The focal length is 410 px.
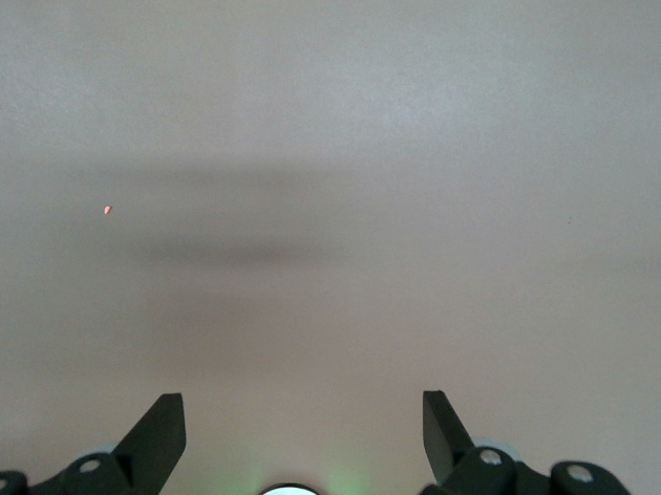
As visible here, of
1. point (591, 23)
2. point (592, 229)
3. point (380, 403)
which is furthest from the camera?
point (380, 403)

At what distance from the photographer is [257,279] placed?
605 mm

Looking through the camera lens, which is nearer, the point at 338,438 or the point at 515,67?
the point at 515,67

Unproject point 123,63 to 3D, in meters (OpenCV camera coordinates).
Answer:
(-0.269, -0.239, 0.524)

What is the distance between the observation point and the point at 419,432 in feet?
2.219

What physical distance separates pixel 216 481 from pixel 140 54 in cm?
69.4

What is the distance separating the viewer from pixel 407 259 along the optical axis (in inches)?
23.35

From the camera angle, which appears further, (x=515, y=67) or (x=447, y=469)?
(x=515, y=67)

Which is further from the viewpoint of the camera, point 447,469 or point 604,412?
point 604,412

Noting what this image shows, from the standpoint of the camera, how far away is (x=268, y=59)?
0.520 meters

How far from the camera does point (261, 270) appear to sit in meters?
0.600

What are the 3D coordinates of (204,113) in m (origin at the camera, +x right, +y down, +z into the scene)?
(-0.168, -0.178, 0.540)

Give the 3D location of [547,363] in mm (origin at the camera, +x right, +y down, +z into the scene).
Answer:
(344, 184, 638)

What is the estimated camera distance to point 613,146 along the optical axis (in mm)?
545

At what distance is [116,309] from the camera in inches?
24.44

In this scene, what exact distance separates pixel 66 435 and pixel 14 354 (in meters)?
0.166

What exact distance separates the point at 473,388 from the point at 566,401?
15.6 centimetres

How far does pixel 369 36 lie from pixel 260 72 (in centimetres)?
14.6

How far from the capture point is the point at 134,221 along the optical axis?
58.2 centimetres

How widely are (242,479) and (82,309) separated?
399 mm

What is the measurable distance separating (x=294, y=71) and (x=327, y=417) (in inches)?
20.99

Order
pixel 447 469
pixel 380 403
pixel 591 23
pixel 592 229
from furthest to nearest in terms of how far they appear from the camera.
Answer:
pixel 380 403 → pixel 592 229 → pixel 591 23 → pixel 447 469

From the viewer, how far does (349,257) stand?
1.946 feet
